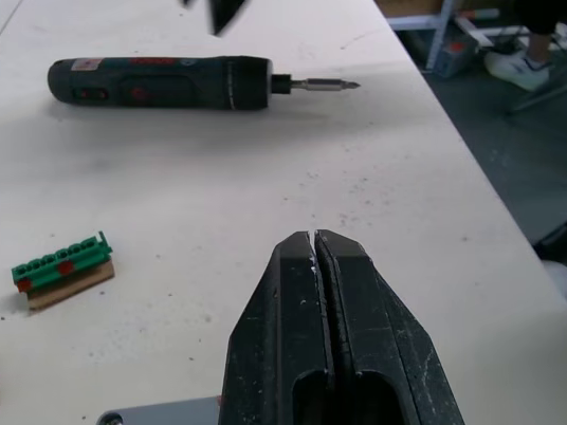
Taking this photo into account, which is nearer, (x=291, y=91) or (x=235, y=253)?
(x=235, y=253)

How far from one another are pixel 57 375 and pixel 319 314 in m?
0.176

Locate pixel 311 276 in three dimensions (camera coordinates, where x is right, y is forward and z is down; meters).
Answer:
(0.005, 0.074, 0.011)

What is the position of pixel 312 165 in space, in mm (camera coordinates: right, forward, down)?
(20, 286, -32)

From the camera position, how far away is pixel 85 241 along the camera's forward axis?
8.60 inches

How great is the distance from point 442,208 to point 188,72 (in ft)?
0.649

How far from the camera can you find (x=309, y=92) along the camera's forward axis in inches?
13.49

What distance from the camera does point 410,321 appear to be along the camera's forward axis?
69mm

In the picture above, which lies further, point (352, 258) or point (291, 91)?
point (291, 91)

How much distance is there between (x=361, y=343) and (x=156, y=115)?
0.296m

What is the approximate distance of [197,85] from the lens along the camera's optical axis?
0.300 metres

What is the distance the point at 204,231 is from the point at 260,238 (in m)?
0.034

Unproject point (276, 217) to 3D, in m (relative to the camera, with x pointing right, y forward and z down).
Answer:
(-0.004, 0.255, 0.003)

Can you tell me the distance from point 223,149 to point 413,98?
164 mm

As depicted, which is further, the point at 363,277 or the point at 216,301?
the point at 216,301

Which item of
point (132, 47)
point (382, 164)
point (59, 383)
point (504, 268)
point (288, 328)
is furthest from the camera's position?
point (132, 47)

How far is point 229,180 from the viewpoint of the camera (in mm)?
275

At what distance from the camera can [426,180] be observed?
0.918 ft

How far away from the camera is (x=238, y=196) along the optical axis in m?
0.266

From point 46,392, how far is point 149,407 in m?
0.087

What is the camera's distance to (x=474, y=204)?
0.266 m

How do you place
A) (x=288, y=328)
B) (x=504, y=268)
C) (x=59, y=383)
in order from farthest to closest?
(x=504, y=268) → (x=59, y=383) → (x=288, y=328)

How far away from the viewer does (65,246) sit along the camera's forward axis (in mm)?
238
